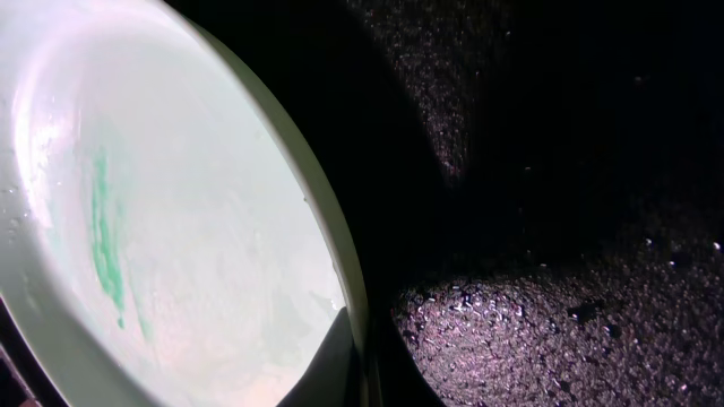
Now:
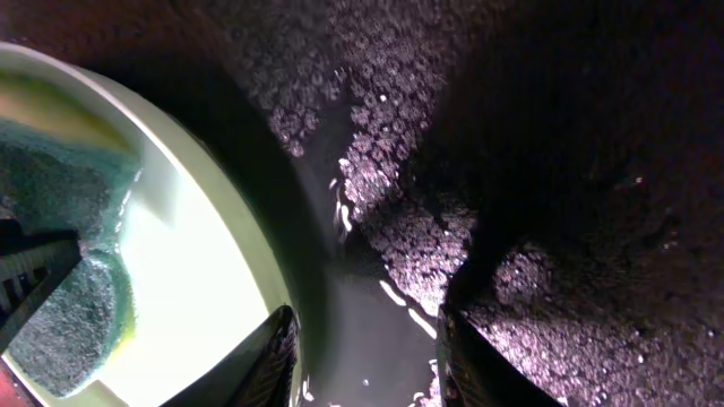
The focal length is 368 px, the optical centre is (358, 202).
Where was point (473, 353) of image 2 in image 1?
on the gripper
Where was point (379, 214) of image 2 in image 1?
moved
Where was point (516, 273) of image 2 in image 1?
moved
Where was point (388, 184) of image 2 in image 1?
moved
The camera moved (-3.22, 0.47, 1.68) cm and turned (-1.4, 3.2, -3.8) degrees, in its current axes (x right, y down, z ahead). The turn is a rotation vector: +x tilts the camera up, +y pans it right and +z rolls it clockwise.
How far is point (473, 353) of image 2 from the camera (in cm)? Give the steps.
Same point in image 1: it moves with the camera, so can't triangulate
Estimated depth ≈ 6.8 cm
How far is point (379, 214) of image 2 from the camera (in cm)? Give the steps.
Same point in image 1: it moved, so can't triangulate
Estimated depth ≈ 9.9 cm
